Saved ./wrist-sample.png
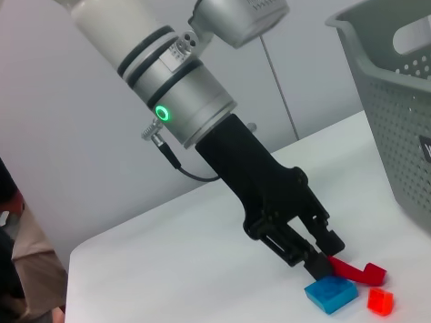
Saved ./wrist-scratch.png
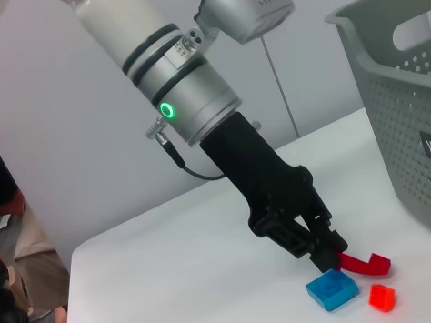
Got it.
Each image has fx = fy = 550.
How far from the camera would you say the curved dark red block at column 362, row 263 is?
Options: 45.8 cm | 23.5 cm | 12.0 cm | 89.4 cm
45.8 cm
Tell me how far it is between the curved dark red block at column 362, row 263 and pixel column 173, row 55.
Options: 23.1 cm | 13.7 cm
23.1 cm
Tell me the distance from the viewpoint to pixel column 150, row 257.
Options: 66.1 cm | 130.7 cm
66.1 cm
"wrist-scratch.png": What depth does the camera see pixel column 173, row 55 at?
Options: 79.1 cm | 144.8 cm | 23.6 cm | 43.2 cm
43.2 cm
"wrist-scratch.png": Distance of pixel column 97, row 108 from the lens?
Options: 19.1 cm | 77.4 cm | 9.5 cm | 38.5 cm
77.4 cm
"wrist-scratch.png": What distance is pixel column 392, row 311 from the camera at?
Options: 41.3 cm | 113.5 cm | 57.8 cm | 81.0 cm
41.3 cm
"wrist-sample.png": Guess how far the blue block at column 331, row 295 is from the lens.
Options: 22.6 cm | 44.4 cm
44.4 cm
